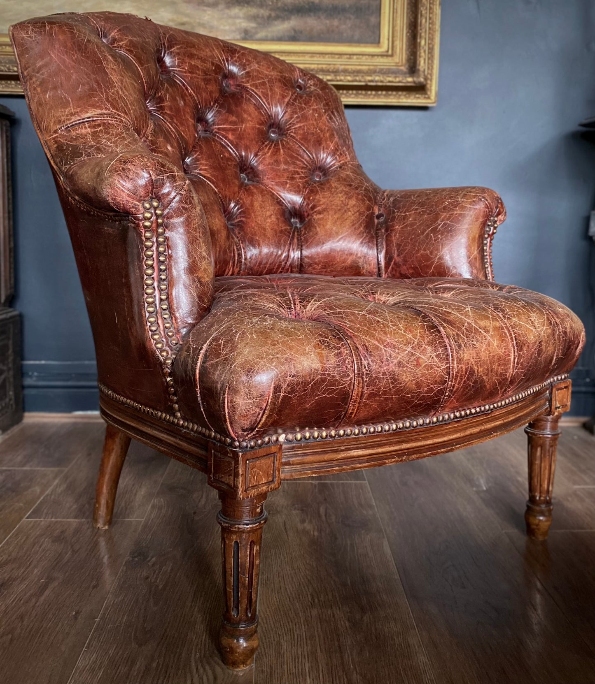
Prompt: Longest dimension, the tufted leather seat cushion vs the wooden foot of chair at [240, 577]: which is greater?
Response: the tufted leather seat cushion

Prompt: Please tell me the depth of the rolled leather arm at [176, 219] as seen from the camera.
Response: about 1.178 m

